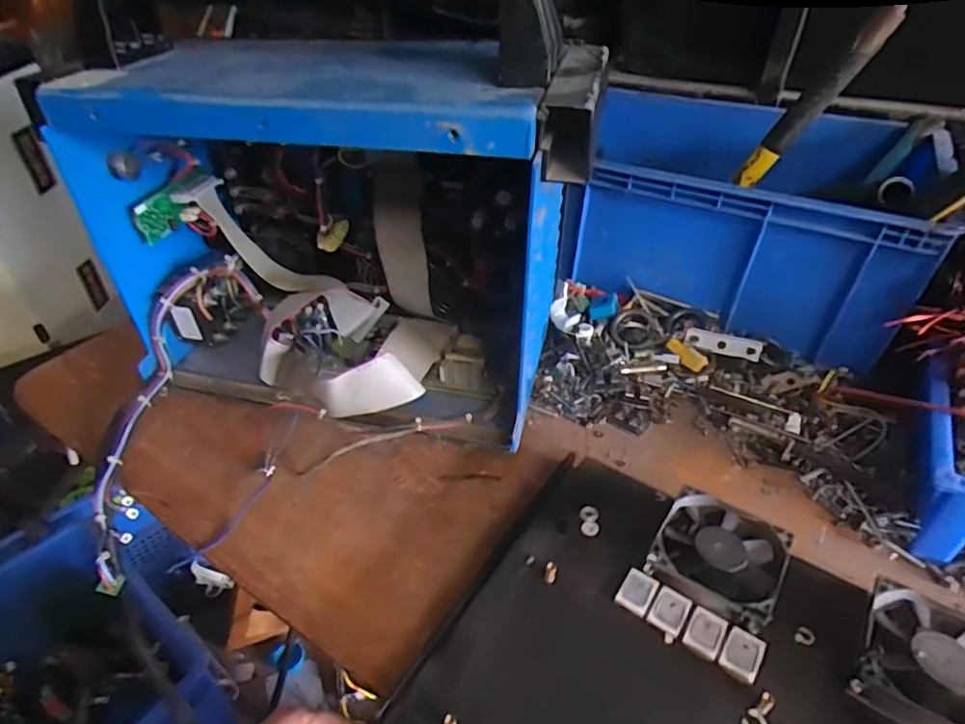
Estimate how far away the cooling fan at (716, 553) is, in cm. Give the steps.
Endpoints: (658, 527), (781, 588)
Actual size ~ 9.9 cm
Apparent size = sqrt((781 - 658)**2 + (588 - 527)**2) = 137 px
Focal length ~ 560 px
Depth = focal length * actual size / apparent size = 560 * 9.9 / 137 = 40.5 cm
